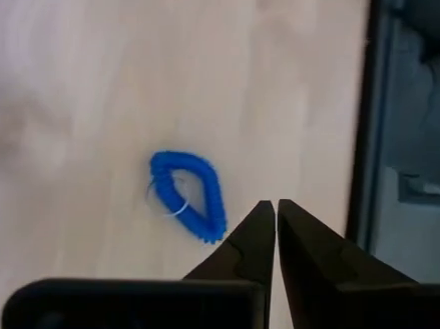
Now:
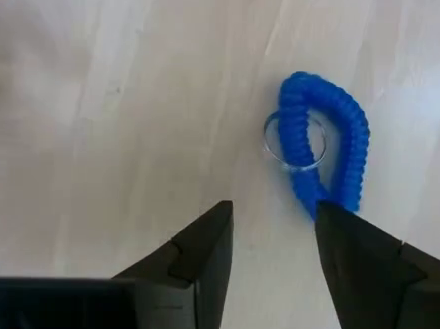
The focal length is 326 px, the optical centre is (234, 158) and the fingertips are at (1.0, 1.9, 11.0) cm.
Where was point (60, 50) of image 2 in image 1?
[52, 119]
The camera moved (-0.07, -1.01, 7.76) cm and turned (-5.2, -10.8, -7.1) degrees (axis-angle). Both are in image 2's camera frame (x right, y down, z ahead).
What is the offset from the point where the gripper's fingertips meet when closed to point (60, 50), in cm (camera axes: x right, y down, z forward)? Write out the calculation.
Match in image 1: (52, 119)
Lens distortion: small
Corrected for the turn = (52, 119) rotated by (5.2, 10.8, 7.1) degrees = (131, 76)
Disparity in x = 131 - 60 = 71 px
Pixels from centre = 131 - 234 = -103 px
Depth = (focal length · move right - pixels from centre · move ahead) / disparity = (326 · (-0.07) - (-103) · 7.76) / 71 = (-22.82 - (-799.28)) / 71 = 776.46 / 71 = 10.9 cm
Right of the camera = (x - centre x) · depth / focal length = (60 - 234) · 10.9 / 326 = -5.8 cm
Down from the camera = (y - centre y) · depth / focal length = (50 - 158) · 10.9 / 326 = -3.6 cm
Offset = (right, down, depth) - fingertips = (-5.8, -3.6, 10.9) - (1.0, 1.9, 11.0) = (-6.8, -5.5, -0.1) cm
Is that point where the fingertips would close? no
